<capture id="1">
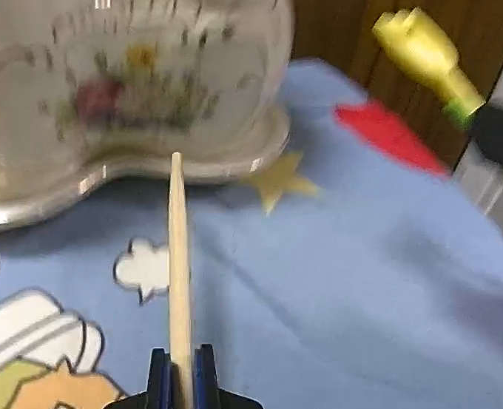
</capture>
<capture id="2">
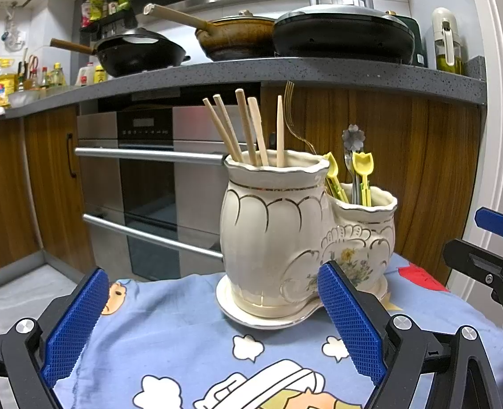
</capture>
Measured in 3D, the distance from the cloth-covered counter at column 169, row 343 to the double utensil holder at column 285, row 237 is 134 mm.
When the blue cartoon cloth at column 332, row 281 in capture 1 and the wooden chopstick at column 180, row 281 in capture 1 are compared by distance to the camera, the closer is the wooden chopstick.
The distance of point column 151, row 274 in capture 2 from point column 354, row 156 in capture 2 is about 677 mm.
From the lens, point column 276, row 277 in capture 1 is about 194 mm away.
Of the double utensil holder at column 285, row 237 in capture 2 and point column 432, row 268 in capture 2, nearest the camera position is the double utensil holder at column 285, row 237 in capture 2.
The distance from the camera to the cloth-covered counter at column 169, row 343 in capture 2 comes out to 207 mm.
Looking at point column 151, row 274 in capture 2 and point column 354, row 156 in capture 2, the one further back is point column 151, row 274 in capture 2.
